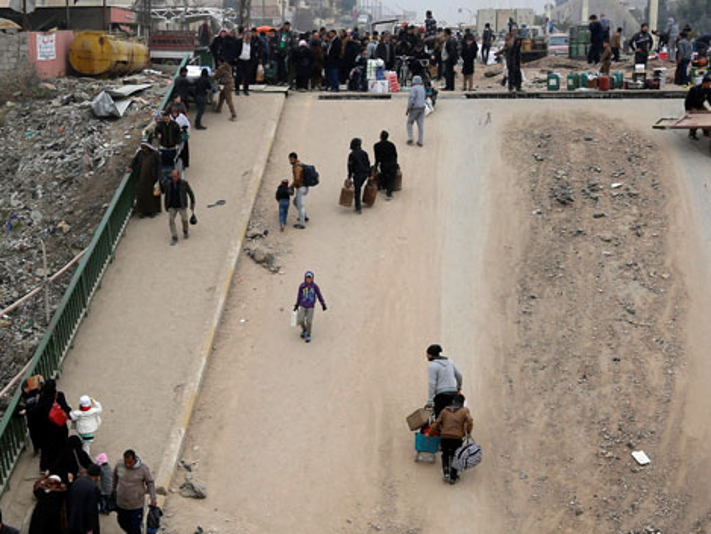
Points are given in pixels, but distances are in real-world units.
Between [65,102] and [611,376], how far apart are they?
44.9 ft

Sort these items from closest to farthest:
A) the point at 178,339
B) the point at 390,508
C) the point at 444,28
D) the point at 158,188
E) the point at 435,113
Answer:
the point at 390,508, the point at 178,339, the point at 158,188, the point at 435,113, the point at 444,28

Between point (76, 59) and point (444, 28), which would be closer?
point (76, 59)

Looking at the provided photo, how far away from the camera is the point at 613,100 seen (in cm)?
2571

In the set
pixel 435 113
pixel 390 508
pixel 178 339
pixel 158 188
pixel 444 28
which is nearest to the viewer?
pixel 390 508

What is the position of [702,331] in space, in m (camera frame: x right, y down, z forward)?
(4.58, 0.88, 17.23)

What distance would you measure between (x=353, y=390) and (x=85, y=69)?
47.4 ft

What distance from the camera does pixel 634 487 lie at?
14.3 metres

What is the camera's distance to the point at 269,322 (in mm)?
17160

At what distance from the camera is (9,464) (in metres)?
13.3

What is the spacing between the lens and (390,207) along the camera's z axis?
20.8 m

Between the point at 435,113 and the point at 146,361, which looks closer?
the point at 146,361

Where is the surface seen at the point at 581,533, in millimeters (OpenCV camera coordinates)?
(2409, 2882, 13595)

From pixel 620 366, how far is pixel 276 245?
5691 millimetres

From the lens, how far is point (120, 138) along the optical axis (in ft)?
76.1

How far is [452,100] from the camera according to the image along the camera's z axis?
2610 centimetres

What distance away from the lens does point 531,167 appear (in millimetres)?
22155

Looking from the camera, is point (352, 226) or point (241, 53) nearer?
point (352, 226)

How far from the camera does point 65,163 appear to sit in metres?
22.6

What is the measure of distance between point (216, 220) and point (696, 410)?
26.6 ft

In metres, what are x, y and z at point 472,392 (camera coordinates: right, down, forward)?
(1.45, 1.59, 15.82)

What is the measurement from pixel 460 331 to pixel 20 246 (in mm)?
7776

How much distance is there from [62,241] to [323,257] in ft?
14.6
